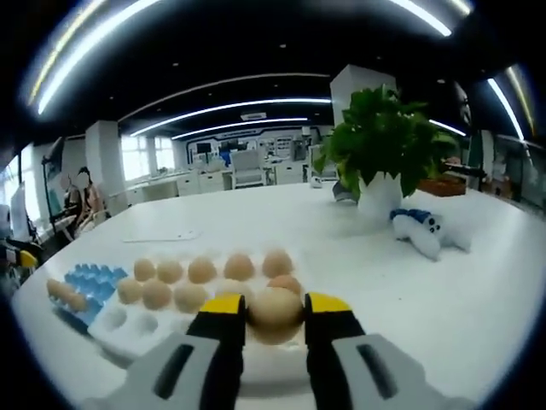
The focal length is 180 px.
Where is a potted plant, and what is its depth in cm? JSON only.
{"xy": [386, 147], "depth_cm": 30.2}
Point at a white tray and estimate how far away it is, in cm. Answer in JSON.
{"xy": [141, 324], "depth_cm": 12.7}
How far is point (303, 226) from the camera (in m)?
0.433
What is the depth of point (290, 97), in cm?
429.3
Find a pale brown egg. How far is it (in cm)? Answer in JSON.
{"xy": [277, 262], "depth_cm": 21.7}
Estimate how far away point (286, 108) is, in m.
5.198
